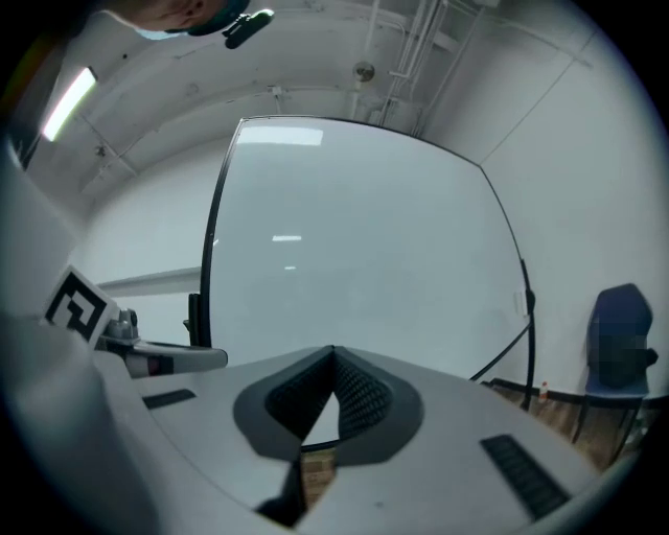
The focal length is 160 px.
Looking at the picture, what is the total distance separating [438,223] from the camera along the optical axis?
422 millimetres

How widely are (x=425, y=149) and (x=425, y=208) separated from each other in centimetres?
33.3

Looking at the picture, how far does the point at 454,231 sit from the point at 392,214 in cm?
24.0

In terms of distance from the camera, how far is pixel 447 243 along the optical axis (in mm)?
414

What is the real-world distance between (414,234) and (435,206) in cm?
15.7

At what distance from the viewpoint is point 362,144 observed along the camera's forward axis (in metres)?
0.426

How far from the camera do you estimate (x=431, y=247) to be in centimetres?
39.4

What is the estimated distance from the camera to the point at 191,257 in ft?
3.201

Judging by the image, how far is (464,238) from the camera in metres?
0.442

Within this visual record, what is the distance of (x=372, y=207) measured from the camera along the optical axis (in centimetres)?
37.8

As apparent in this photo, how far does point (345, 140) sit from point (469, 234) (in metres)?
0.529

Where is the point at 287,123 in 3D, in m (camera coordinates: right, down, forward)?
(-0.155, -0.458, 0.391)

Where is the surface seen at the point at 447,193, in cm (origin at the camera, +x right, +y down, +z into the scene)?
(40.5, -26.5, 47.3)

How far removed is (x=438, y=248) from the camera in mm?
399

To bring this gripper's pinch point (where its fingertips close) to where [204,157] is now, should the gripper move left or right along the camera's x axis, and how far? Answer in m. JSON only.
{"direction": "left", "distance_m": 1.381}

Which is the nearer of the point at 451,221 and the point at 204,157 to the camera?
the point at 451,221

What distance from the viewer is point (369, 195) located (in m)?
0.384

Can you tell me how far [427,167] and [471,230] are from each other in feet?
0.928

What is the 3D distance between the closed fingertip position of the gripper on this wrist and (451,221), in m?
0.548

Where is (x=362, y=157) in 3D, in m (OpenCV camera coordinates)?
(0.077, -0.327, 0.413)

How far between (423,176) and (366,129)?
0.263 meters
